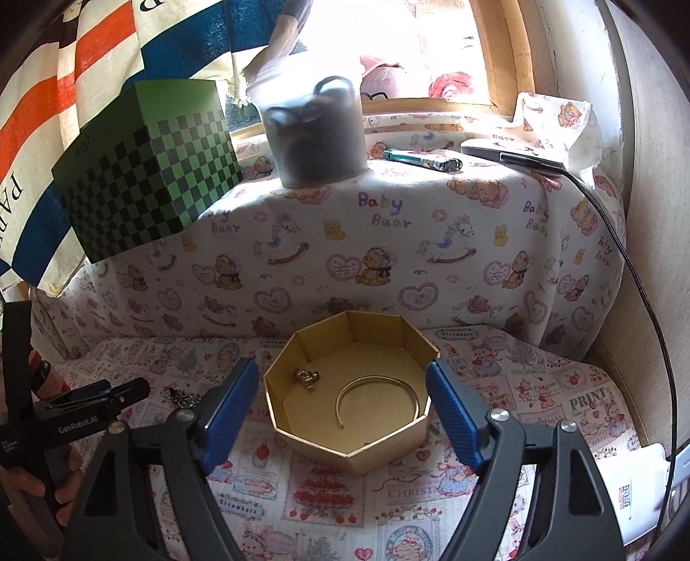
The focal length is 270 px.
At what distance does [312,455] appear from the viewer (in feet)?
0.487

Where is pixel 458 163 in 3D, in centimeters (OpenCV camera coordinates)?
(9.0, -9.9, 17.5)

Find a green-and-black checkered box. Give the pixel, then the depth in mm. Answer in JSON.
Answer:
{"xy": [147, 173], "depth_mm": 144}

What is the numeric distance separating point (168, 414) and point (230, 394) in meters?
0.195

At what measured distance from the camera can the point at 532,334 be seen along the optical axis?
0.211 meters

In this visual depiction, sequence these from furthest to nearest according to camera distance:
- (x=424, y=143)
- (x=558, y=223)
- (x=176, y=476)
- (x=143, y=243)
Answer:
(x=424, y=143) > (x=143, y=243) > (x=558, y=223) > (x=176, y=476)

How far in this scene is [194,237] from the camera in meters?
0.203

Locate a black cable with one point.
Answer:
(651,310)

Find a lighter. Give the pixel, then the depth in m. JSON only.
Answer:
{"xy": [423, 159], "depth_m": 0.185}

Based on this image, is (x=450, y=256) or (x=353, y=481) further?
(x=450, y=256)

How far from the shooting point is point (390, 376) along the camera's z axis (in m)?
0.205

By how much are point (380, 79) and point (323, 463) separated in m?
0.418

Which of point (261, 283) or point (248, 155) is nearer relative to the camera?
point (261, 283)

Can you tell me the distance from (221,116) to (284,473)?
1.116ft

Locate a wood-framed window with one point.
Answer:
(500, 56)

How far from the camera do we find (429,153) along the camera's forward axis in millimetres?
193

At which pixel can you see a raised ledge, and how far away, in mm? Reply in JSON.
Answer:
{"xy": [388, 242], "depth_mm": 196}

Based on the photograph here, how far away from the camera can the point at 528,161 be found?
0.501 ft

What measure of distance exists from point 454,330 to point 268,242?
7.40 inches

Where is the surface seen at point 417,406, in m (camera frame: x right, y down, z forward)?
(0.053, 0.084, 0.173)

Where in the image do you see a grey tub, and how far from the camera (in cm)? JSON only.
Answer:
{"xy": [317, 134], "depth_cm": 16.6}

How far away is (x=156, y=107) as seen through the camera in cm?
12.4

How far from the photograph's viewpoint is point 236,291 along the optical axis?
23.6 centimetres
